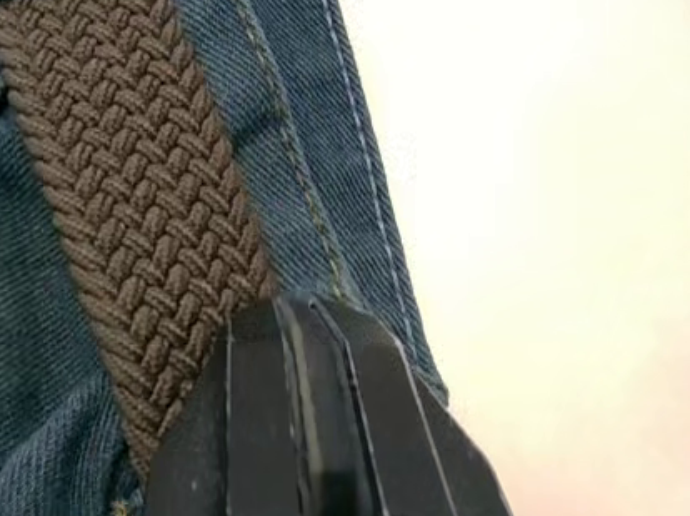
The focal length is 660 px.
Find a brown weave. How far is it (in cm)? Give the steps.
Pixel: (117, 119)
Edges: (63, 239), (241, 179)
Size in the image = √((241 − 63)² + (239 − 179)²) = 188 px
True size ≈ 2.8 cm
Distance from the camera = focal length × true size ÷ size in the image = 660 × 2.8 ÷ 188 = 9.8 cm
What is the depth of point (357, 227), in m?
0.115
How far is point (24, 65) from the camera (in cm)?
10.1
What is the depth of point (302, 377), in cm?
7.0
